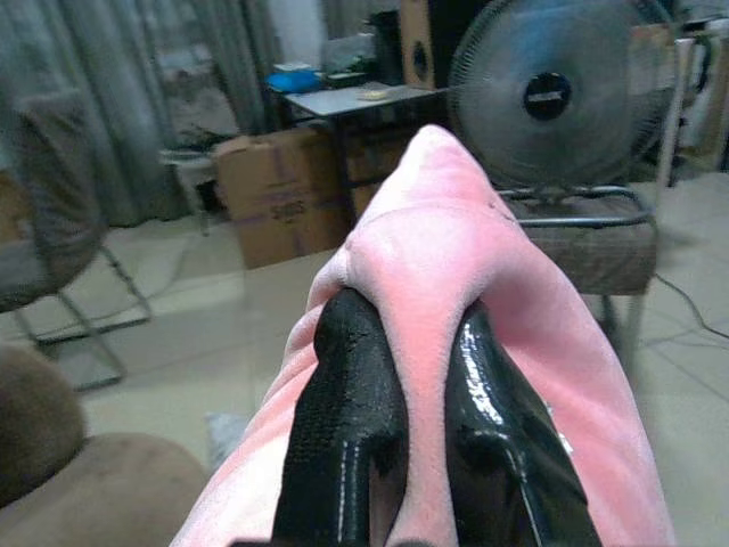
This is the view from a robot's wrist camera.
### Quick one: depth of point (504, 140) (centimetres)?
106.2cm

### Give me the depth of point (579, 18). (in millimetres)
949mm

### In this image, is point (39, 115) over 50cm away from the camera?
yes

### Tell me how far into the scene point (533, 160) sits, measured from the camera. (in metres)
1.062m

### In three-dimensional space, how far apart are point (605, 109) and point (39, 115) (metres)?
1.326m

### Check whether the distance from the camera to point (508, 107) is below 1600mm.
yes

